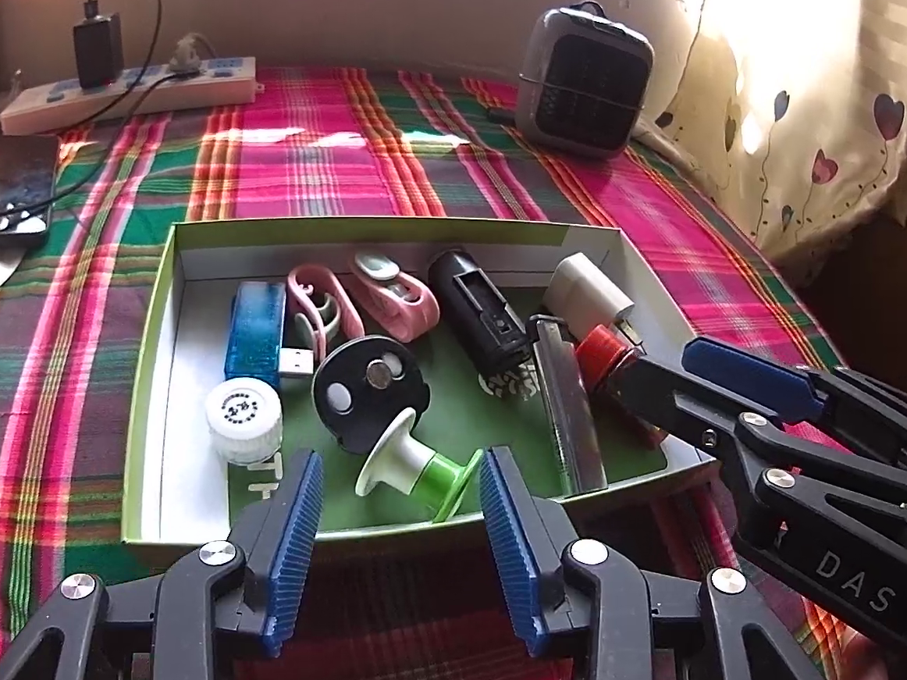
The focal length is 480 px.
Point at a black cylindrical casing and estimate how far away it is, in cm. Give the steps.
Position in the image: (478, 322)
Endpoints: (438, 257), (514, 368)
Apparent size = √((514 − 438)² + (368 − 257)²) = 135 px
True size ≈ 6.4 cm
Depth = focal length × true size ÷ apparent size = 480 × 6.4 ÷ 135 = 22.8 cm
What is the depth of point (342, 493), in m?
0.165
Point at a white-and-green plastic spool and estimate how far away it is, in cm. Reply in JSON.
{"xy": [415, 470], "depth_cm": 14.8}
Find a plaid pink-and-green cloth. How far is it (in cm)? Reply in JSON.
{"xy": [72, 431], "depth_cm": 16.1}
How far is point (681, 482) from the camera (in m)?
0.164
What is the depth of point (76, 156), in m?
0.299
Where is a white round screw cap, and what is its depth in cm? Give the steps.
Position in the image: (243, 423)
Endpoints: (241, 377), (246, 467)
Apparent size = √((246 − 241)² + (467 − 377)²) = 90 px
True size ≈ 3.2 cm
Depth = focal length × true size ÷ apparent size = 480 × 3.2 ÷ 90 = 17.1 cm
